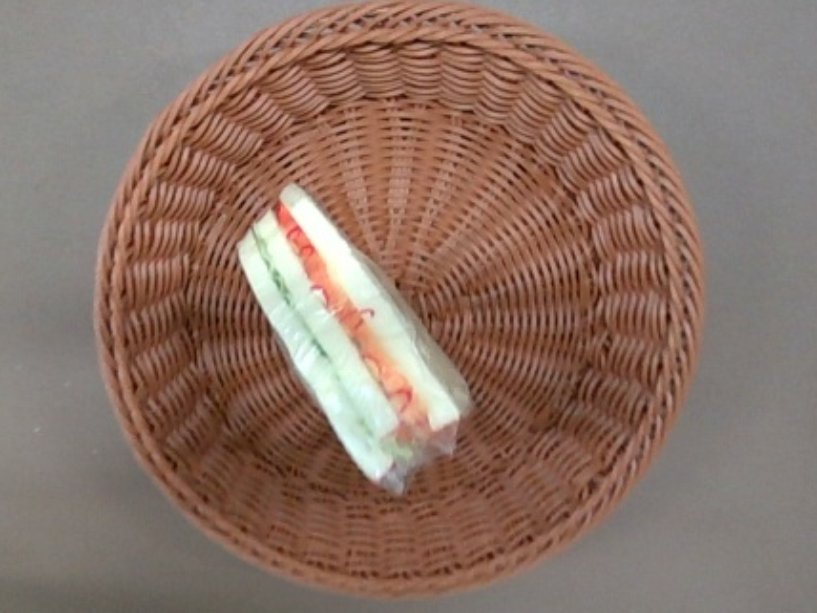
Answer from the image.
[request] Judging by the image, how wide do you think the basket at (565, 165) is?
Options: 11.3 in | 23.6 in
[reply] 11.3 in
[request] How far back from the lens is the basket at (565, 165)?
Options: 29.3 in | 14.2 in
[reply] 14.2 in
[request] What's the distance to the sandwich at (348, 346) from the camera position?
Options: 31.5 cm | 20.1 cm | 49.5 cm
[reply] 31.5 cm
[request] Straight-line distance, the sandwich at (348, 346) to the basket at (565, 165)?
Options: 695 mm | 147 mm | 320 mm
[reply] 147 mm
